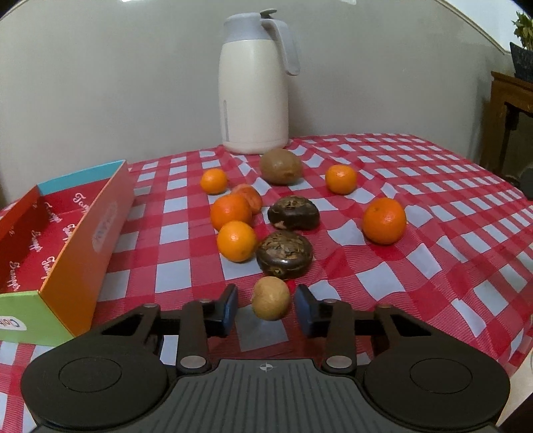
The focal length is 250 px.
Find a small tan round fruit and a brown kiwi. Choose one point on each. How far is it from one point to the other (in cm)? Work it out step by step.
Small tan round fruit: at (270, 298), depth ≈ 13.9 cm
Brown kiwi: at (280, 166), depth ≈ 29.1 cm
Gap in the image plane ≈ 11.7 cm
Depth gap = 29.1 − 13.9 = 15.2 cm
Total distance = √(gap in the image plane² + depth gap²) = √(11.7² + 15.2²) = 19.2 cm
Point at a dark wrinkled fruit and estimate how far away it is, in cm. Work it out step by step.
Location: (293, 212)
Edge pixels: (267, 212), (318, 213)
Size in pixels = √((318 − 267)² + (213 − 212)²) = 51 px
Actual size ≈ 4.7 cm
Depth = focal length × actual size ÷ size in pixels = 250 × 4.7 ÷ 51 = 23.0 cm
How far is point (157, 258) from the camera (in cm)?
20.2
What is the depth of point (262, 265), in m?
0.178
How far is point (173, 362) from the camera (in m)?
0.121
